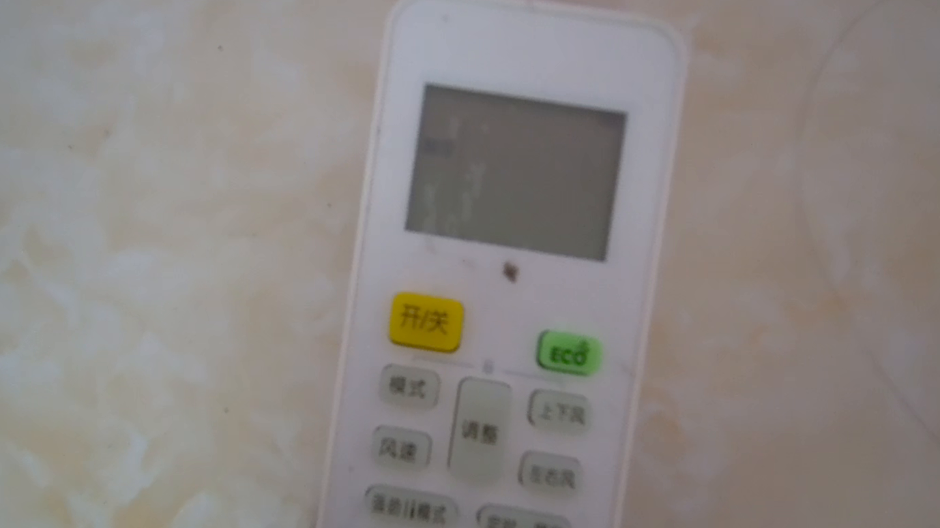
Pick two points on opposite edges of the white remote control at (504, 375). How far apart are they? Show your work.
Real size ≈ 5.3 cm
Edges: (342, 352), (637, 394)
Size in the image = √((637 − 342)² + (394 − 352)²) = 298 px
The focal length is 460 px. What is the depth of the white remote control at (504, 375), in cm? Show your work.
Depth = focal length × real size / size in the image = 460 × 5.3 / 298 = 8.2 cm
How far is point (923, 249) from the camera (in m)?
0.096
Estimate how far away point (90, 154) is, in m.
0.101
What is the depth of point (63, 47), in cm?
10.1
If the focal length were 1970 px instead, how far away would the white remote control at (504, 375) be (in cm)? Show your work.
Depth = focal length × real size / size in the image = 1970 × 5.3 / 298 = 35.0 cm
